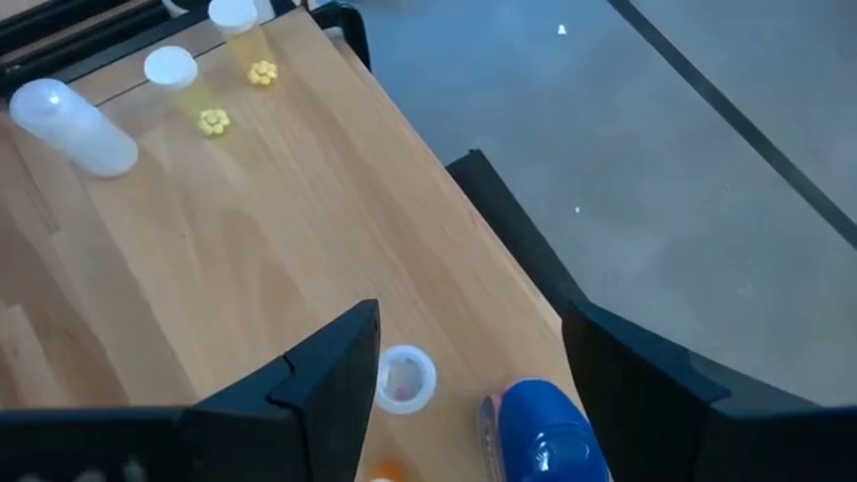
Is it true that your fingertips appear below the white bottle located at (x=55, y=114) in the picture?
Yes.

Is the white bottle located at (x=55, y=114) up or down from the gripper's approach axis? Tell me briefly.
The gripper should go up.

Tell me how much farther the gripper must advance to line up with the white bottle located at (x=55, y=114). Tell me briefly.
Around 0.147 metres to go.

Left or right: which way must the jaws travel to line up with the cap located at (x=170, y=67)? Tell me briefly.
Hmm, left.

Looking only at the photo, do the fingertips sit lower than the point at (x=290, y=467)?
No.

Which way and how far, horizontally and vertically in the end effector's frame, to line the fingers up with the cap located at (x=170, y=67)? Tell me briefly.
Go 0.161 metres to the left and 0.063 metres up.

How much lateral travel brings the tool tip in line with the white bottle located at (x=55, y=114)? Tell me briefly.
I'd say 0.220 metres to the left.

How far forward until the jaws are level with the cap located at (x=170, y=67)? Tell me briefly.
Still 0.164 metres.

